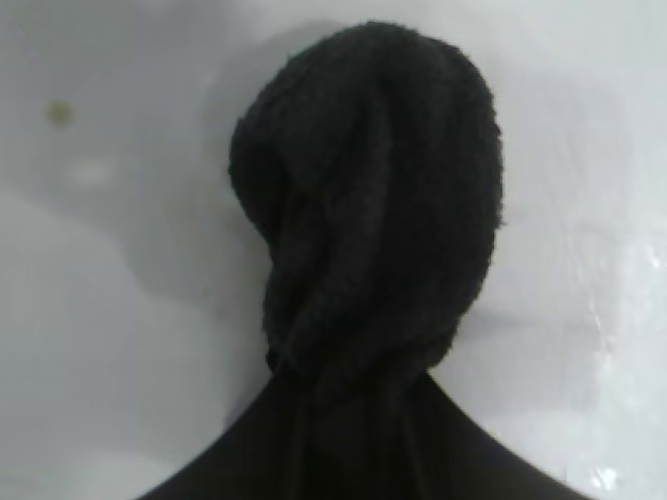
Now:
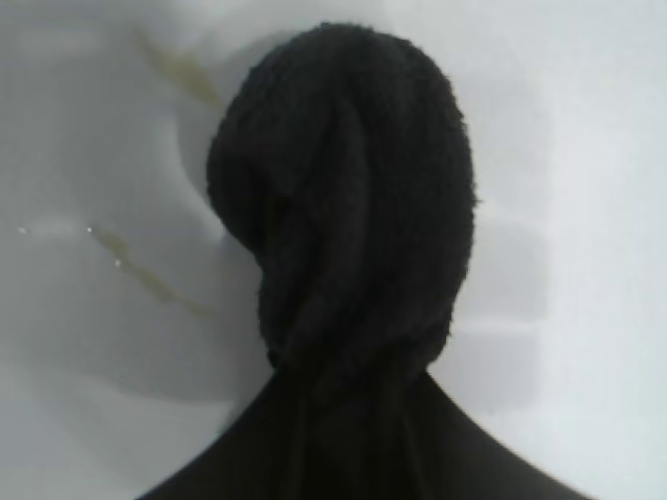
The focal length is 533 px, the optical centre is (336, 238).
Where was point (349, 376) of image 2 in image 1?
moved
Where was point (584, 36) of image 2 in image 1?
out of view
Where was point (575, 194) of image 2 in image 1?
out of view
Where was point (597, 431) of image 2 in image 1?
out of view
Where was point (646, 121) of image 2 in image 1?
out of view
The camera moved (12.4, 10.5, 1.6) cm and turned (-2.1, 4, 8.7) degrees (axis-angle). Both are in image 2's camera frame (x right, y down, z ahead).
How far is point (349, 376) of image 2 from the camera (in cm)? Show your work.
Same point in image 1: it moved, so can't triangulate
Depth by eye ≈ 9.1 cm
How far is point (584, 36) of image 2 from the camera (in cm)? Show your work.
Same point in image 1: out of view, so can't triangulate
Depth by eye ≈ 14.0 cm
